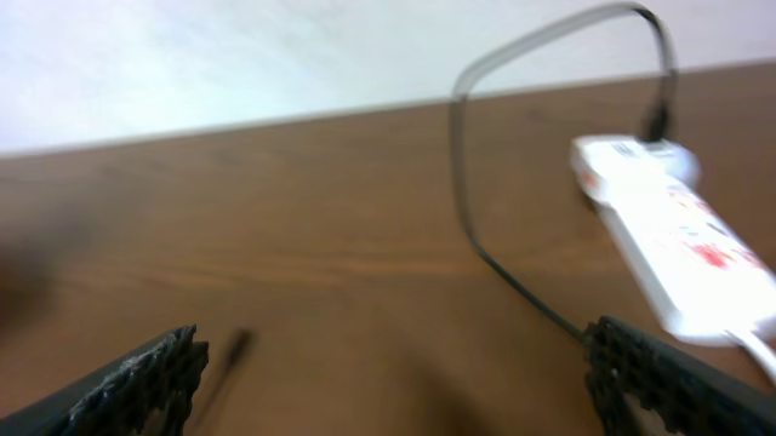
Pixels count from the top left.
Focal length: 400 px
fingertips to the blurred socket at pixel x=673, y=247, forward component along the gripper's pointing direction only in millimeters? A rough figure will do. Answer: 149 mm.
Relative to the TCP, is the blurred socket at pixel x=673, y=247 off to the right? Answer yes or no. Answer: Yes.
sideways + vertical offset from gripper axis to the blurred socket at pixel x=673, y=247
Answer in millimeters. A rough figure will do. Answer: Right 185 mm and down 51 mm.
